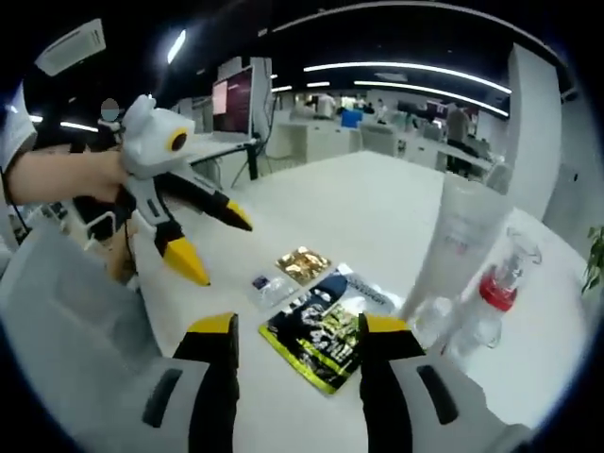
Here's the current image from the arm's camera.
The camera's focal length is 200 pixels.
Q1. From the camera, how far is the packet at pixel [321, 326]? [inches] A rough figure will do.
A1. Approximately 8 in.

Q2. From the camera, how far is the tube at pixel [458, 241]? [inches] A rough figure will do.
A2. Approximately 4 in.

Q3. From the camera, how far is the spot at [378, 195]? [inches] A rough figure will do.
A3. Approximately 21 in.

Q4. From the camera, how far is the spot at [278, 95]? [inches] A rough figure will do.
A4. Approximately 169 in.

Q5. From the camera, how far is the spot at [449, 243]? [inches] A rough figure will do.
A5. Approximately 5 in.

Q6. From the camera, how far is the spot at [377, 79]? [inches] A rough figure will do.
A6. Approximately 147 in.

